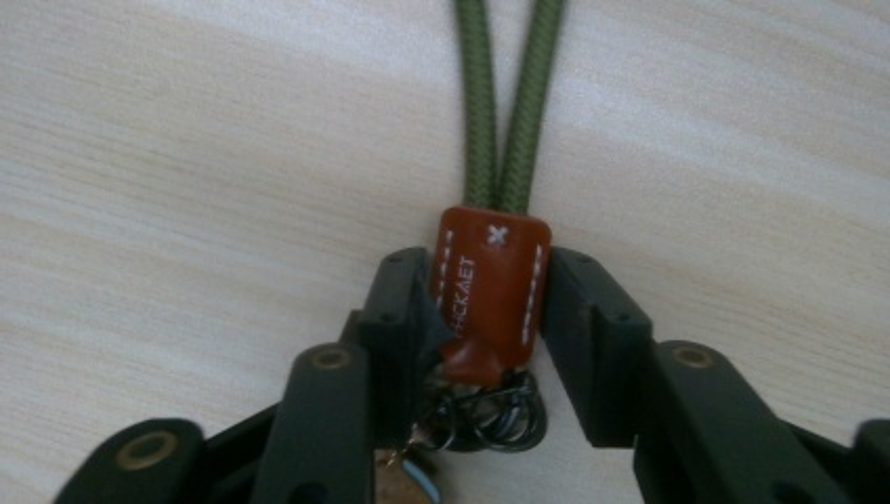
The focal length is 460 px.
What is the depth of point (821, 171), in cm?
10.7
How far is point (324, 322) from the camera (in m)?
0.11
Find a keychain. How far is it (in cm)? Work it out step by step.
Position in the image: (490, 288)
Edge pixels: (441, 222), (548, 226)
Apparent span = sqrt((548 - 441)^2 + (226 - 222)^2) = 107 px
Actual span: about 2.0 cm
Depth = focal length * actual span / apparent span = 460 * 2.0 / 107 = 8.6 cm
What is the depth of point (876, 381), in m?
0.12
